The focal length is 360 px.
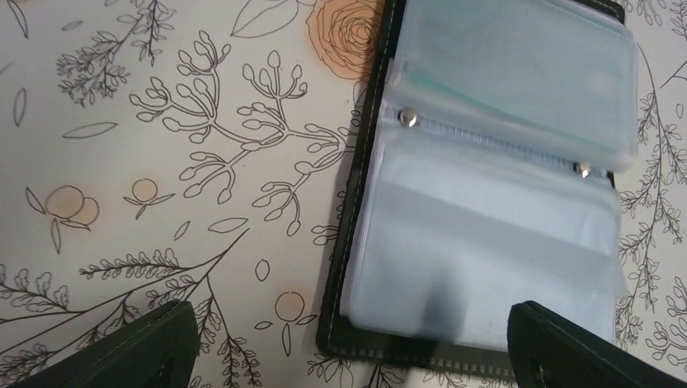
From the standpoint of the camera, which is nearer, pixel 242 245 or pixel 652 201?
pixel 242 245

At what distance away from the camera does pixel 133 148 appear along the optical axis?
0.345 ft

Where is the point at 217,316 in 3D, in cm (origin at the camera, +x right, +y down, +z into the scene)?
(-3.7, 3.6, 10.5)

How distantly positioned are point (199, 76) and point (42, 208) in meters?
0.058

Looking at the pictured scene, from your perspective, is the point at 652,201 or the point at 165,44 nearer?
the point at 165,44

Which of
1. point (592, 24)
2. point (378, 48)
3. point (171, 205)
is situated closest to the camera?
point (171, 205)

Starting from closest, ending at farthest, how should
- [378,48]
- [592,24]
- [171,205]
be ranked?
[171,205] → [378,48] → [592,24]

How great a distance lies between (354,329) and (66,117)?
0.105 metres

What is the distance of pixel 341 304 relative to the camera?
10.8cm

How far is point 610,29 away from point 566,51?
28 millimetres

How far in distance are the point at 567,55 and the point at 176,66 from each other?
15.0 centimetres

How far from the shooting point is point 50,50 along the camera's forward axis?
104 millimetres

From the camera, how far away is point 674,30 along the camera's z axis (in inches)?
6.34

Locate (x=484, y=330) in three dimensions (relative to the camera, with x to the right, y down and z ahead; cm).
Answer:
(4.6, 4.5, 11.6)

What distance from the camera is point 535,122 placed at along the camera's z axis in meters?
0.130

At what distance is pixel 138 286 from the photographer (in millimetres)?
101

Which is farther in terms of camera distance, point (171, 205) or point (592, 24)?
point (592, 24)

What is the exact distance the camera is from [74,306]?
3.82 inches

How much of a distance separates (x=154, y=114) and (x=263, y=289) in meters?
0.062

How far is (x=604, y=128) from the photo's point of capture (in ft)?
0.464

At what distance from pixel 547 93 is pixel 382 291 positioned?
0.100 metres

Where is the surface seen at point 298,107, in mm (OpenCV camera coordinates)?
(-15, -29, 118)

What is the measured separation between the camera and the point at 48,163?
0.100m
